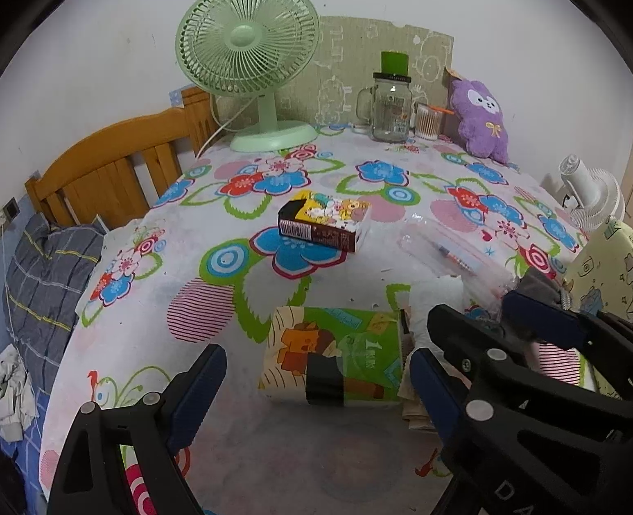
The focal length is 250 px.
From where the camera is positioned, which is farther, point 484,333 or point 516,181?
point 516,181

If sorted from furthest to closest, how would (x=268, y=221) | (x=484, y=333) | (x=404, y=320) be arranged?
(x=268, y=221), (x=404, y=320), (x=484, y=333)

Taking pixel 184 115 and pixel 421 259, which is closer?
pixel 421 259

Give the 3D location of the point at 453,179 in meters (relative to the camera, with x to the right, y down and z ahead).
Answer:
(0.202, -0.119, 0.323)

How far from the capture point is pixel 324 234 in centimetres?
20.4

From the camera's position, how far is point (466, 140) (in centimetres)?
43.5

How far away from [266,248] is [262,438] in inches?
5.95

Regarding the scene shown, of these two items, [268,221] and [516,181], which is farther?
[516,181]

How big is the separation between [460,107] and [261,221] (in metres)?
0.51

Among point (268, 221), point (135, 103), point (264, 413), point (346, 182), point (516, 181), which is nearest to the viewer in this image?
point (264, 413)

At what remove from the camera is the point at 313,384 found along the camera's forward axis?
0.353 feet

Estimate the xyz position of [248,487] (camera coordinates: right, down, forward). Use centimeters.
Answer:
(-3.5, 11.5, 8.4)

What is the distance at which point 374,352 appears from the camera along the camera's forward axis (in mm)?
117

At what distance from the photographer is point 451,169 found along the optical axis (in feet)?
1.16

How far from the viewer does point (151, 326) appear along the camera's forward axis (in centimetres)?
15.7

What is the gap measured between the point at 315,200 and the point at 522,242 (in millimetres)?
238

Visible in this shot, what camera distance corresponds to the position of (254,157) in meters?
0.39

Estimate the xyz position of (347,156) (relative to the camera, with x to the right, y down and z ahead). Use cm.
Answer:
(4.8, -16.0, 37.4)

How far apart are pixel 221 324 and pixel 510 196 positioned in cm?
42.1

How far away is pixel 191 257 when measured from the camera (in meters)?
0.21

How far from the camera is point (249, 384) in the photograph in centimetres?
12.9

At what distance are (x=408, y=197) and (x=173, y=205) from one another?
0.29 meters

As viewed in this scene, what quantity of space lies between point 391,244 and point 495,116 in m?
0.48
